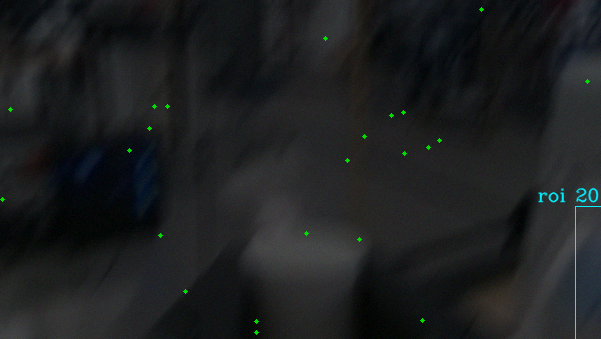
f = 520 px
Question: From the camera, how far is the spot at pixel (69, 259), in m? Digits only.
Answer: 2.18

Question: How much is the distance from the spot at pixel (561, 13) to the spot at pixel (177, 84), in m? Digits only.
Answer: 3.36

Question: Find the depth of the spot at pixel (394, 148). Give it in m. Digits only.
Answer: 3.85

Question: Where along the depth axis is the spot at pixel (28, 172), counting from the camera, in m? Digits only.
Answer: 2.38

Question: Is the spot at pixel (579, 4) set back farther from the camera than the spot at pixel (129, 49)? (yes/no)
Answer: yes

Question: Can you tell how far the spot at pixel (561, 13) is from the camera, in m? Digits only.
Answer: 4.59

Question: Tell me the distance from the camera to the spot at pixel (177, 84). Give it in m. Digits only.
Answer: 3.24

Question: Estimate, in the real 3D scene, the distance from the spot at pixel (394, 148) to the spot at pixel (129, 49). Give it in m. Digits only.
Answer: 1.96

